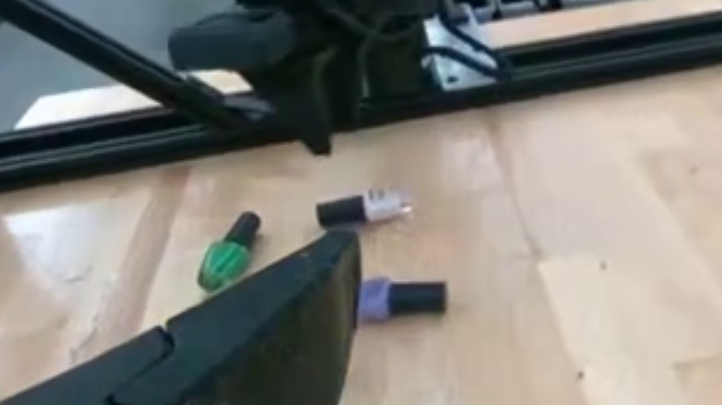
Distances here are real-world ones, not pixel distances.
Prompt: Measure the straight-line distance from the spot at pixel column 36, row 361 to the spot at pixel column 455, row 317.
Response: Looks like 23.6 cm.

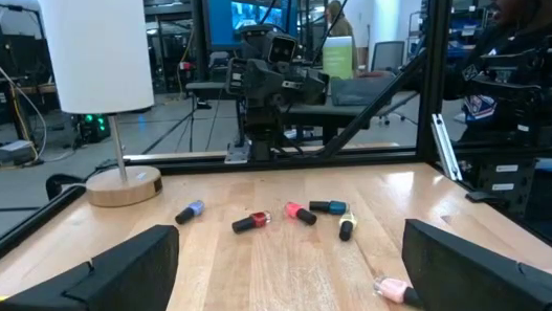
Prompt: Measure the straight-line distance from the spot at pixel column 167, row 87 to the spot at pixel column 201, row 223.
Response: Looks like 471.0 cm.

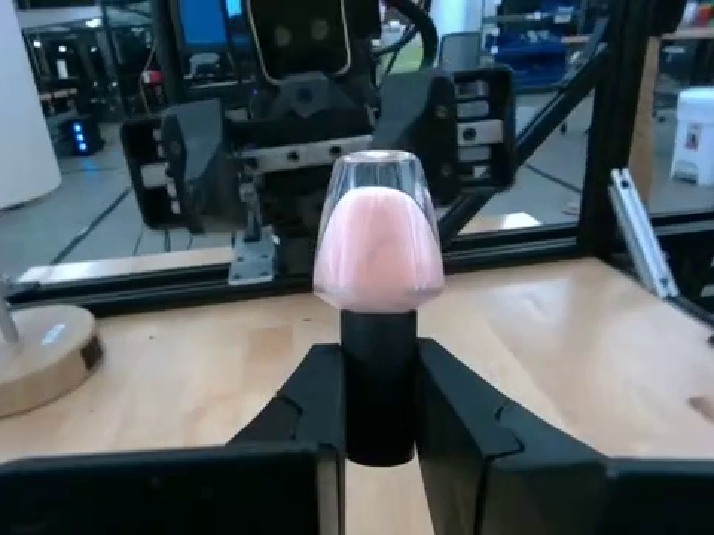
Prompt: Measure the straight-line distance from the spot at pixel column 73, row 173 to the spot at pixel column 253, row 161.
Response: Looks like 540.9 cm.

